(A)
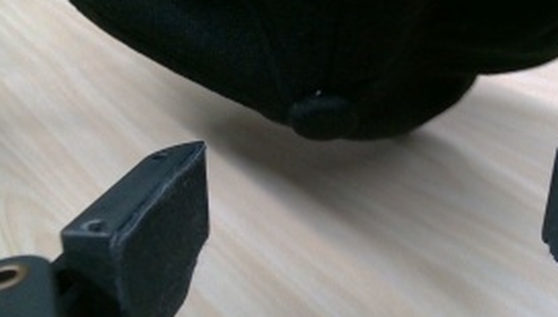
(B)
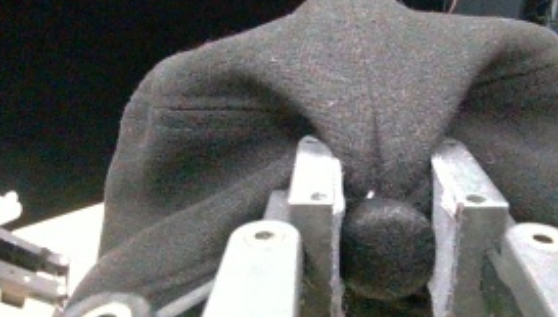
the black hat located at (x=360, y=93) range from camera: 0.09 m
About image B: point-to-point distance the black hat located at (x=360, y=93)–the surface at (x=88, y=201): 1.34 m
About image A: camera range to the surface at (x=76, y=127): 0.31 m
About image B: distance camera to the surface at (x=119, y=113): 1.25 m
